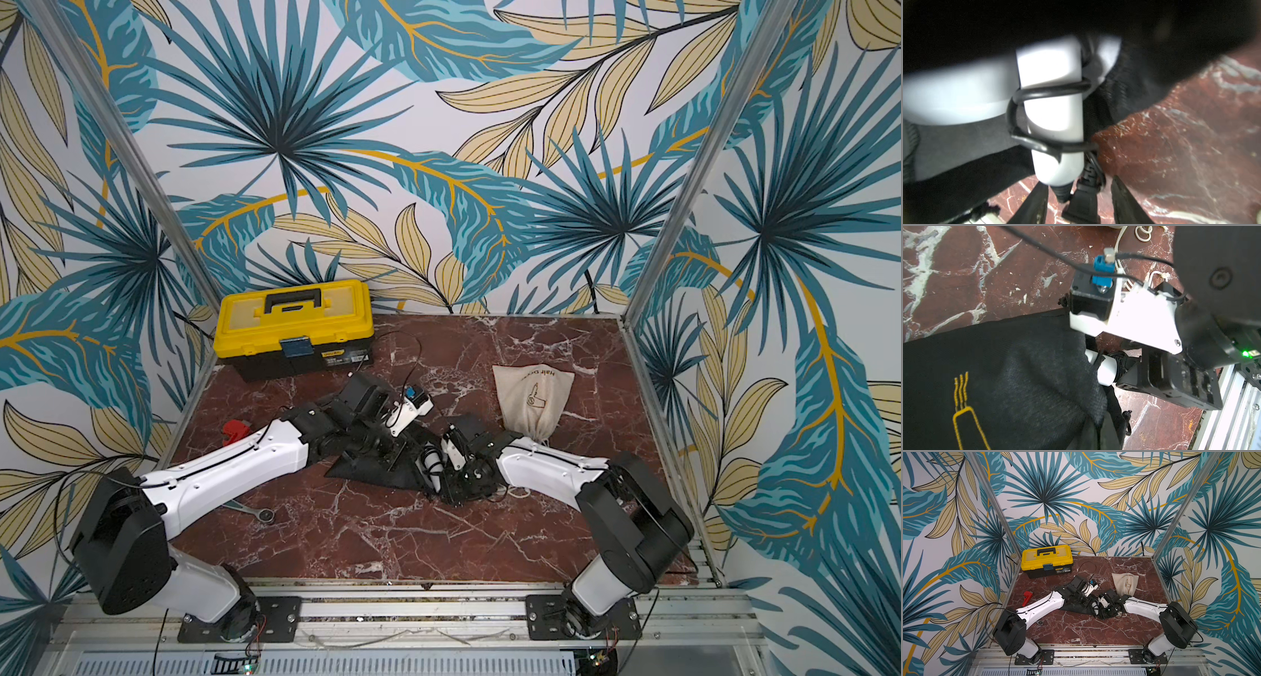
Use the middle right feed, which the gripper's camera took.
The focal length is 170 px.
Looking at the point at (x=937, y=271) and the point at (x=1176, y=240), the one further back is the point at (x=937, y=271).
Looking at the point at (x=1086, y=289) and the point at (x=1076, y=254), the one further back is the point at (x=1076, y=254).
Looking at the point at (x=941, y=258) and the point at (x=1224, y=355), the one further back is the point at (x=941, y=258).
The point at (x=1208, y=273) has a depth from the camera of 2.3 inches.
